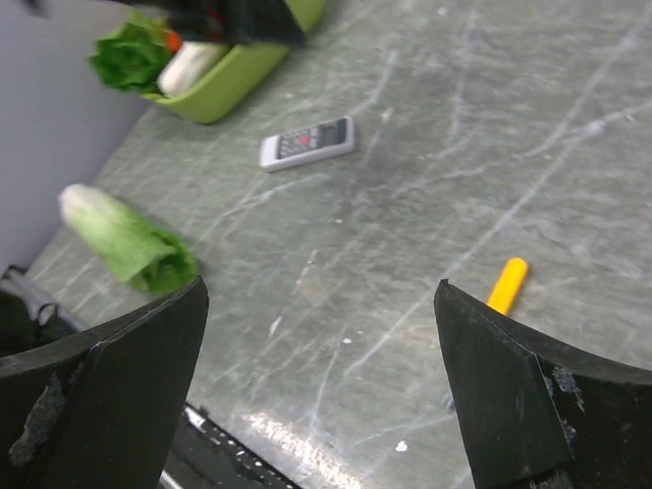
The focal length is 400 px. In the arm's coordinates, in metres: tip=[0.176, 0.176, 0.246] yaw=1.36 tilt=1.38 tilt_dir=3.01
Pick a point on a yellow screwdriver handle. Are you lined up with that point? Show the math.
Yellow screwdriver handle: at (503, 295)
Spot straight below the gripper: (438, 385)
Error right in the picture ≈ 0.066 m
Error up in the picture ≈ 0.069 m
Picture right, in the arm's axes = (cos(yaw), sin(yaw)) = (cos(1.36), sin(1.36)) = (0.209, 0.978)
Picture up, in the arm's axes = (-sin(yaw), cos(yaw)) = (-0.978, 0.209)
Move = error right * picture right + error up * picture up = 0.066 * (0.209, 0.978) + 0.069 * (-0.978, 0.209) = (-0.054, 0.079) m
Target = tip + move = (0.176, 0.176) + (-0.054, 0.079) = (0.122, 0.255) m
Distance to move = sqrt((-0.054)^2 + 0.079^2) = 0.096 m
Lined up (within 0.02 m)? 0.096 >= 0.02, so no
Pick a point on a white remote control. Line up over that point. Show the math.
White remote control: at (327, 140)
Spot straight below the gripper: (438, 385)
Error right in the picture ≈ -0.104 m
Error up in the picture ≈ 0.304 m
Picture right, in the arm's axes = (cos(yaw), sin(yaw)) = (cos(1.36), sin(1.36)) = (0.209, 0.978)
Picture up, in the arm's axes = (-sin(yaw), cos(yaw)) = (-0.978, 0.209)
Move = error right * picture right + error up * picture up = -0.104 * (0.209, 0.978) + 0.304 * (-0.978, 0.209) = (-0.319, -0.038) m
Target = tip + move = (0.176, 0.176) + (-0.319, -0.038) = (-0.143, 0.138) m
Distance to move = sqrt((-0.319)^2 + (-0.038)^2) = 0.321 m
Lined up to begin with (within 0.02 m)? 0.321 >= 0.02, so no
